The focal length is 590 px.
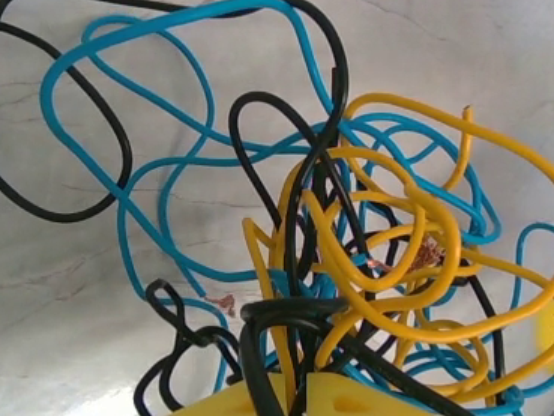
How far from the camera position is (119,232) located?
0.149 meters

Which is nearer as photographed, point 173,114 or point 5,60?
point 5,60

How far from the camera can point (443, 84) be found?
0.255m

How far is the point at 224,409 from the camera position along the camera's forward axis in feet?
0.258

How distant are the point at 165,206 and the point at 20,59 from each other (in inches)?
1.98

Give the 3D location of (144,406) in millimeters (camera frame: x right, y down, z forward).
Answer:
(-34, 51, 155)

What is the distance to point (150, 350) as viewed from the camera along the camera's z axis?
156 millimetres

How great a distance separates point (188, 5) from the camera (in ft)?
0.528

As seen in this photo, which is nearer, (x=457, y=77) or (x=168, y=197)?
(x=168, y=197)

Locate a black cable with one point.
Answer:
(272, 407)

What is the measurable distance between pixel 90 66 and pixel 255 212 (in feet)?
0.213

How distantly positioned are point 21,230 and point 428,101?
0.174 metres

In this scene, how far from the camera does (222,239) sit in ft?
0.565

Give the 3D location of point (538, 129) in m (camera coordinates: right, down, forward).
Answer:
(0.148, -0.044, 0.327)

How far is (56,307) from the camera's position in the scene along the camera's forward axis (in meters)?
0.139

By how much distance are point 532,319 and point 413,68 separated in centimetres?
16.8

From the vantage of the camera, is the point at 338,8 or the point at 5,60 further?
the point at 338,8

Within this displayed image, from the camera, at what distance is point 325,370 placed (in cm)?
9.4
